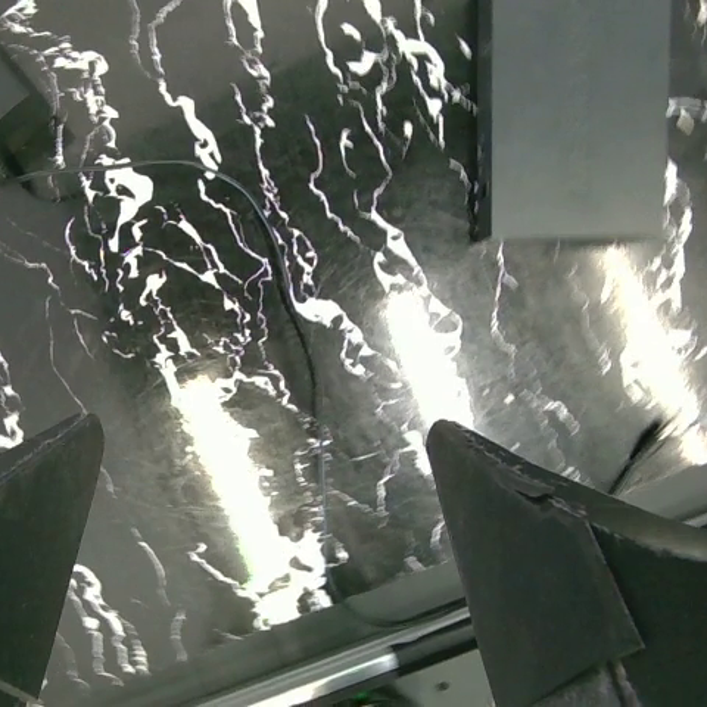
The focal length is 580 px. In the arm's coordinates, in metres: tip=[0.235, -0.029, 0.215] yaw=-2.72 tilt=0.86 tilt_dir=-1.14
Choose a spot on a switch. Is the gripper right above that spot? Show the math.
Switch: at (573, 120)
Going straight down, the gripper lands at: (273, 387)
Error right in the picture ≈ 0.167 m
Error up in the picture ≈ 0.155 m
Picture right, in the arm's axes = (cos(yaw), sin(yaw)) = (cos(-2.72), sin(-2.72)) = (-0.912, -0.409)
Picture up, in the arm's axes = (-sin(yaw), cos(yaw)) = (0.409, -0.912)
Move = error right × picture right + error up × picture up = 0.167 × (-0.912, -0.409) + 0.155 × (0.409, -0.912) = (-0.089, -0.210) m
Target = tip + move = (0.235, -0.029) + (-0.089, -0.210) = (0.146, -0.239) m
Distance to move = √((-0.089)² + (-0.210)²) = 0.228 m
Lined up (within 0.02 m)? 0.228 ≥ 0.02, so no
